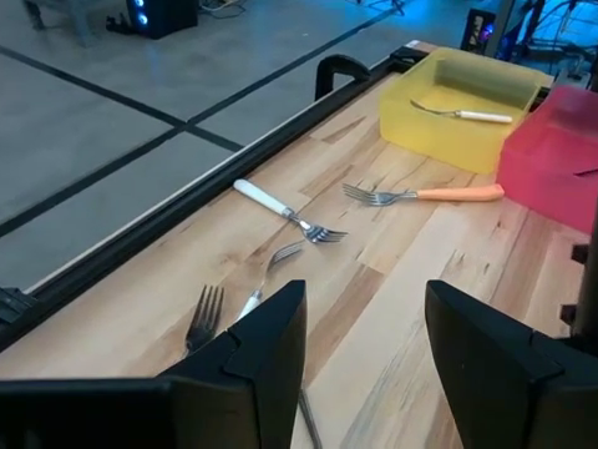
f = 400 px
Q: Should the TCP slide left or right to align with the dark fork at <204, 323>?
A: left
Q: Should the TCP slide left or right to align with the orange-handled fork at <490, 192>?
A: right
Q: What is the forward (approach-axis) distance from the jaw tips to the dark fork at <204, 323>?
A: approximately 21.1cm
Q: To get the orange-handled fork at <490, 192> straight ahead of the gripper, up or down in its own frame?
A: down
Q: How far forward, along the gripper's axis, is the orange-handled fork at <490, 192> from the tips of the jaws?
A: approximately 38.5cm
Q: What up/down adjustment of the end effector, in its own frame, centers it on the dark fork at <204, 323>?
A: down: 14.7cm
